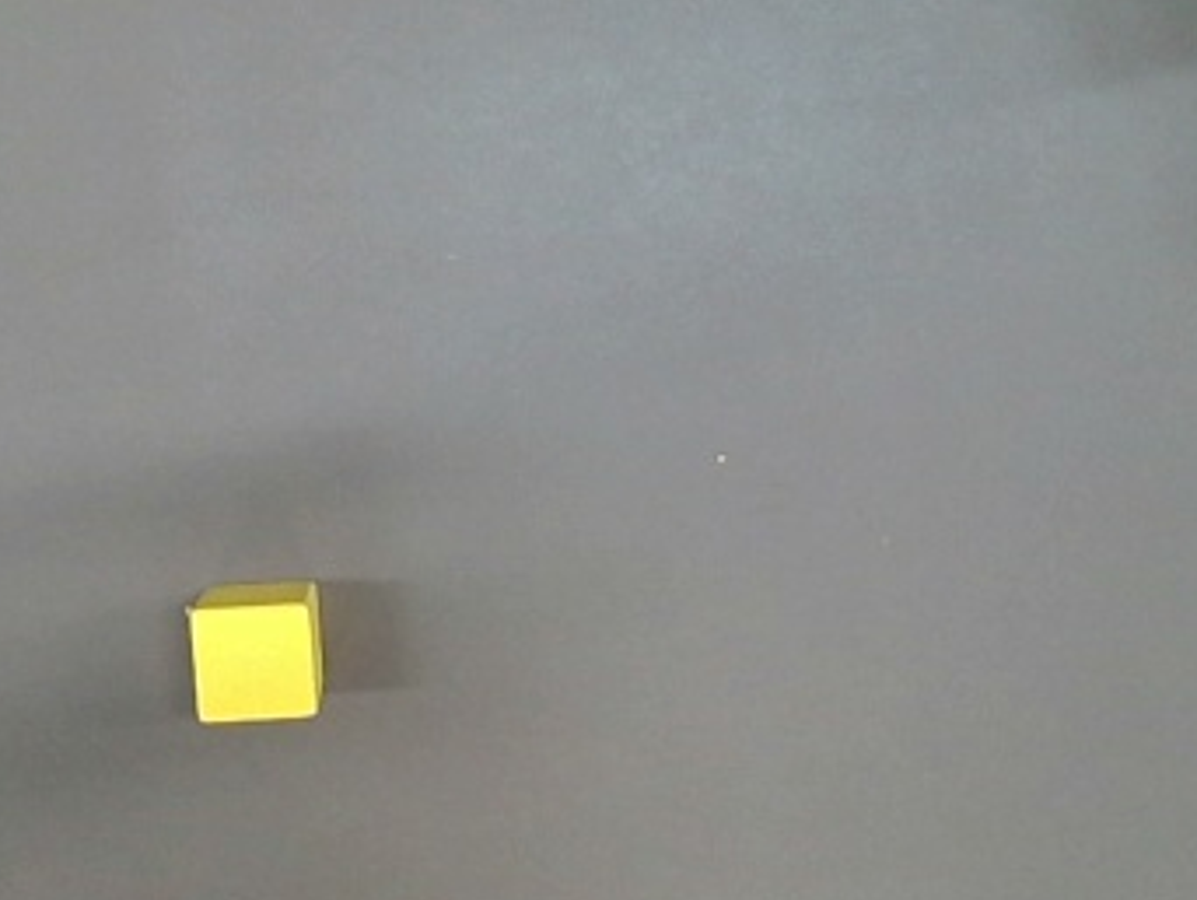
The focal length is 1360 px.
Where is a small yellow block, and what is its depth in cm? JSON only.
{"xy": [257, 632], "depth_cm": 56.0}
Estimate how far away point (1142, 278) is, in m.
0.579
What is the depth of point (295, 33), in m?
0.570
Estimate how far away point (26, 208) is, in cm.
58.3
